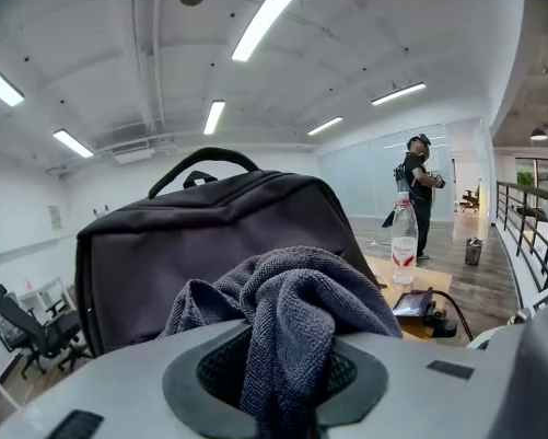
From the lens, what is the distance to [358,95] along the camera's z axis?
3748mm

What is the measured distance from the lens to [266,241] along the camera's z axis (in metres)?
0.157

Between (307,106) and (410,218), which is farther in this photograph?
(307,106)

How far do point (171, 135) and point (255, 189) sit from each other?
4.374 m

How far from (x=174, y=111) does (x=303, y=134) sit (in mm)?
3962

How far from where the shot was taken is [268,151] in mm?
5121

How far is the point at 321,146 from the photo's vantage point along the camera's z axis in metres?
5.678

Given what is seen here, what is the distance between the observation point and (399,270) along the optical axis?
0.486m

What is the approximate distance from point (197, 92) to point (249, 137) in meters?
1.943

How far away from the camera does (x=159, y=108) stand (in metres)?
2.724

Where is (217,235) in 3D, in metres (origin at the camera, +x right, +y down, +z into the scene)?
(-0.055, 0.015, 0.155)

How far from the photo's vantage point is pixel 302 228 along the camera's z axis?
0.550 feet

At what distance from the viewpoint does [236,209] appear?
0.176m

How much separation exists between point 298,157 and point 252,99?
98.82 inches

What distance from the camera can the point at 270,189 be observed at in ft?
0.619

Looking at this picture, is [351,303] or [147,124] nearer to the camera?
[351,303]

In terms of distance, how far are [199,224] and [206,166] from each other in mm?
4728

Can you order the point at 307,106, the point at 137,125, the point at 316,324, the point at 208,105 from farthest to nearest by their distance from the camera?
the point at 307,106 → the point at 208,105 → the point at 137,125 → the point at 316,324

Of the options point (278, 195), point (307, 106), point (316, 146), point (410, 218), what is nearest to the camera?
point (278, 195)

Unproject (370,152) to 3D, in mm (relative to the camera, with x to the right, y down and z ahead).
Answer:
(2842, -2033, 4445)

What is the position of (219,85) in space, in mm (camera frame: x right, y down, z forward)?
(-1109, -2809, 2915)

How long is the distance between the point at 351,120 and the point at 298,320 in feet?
19.715

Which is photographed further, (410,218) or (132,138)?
(132,138)
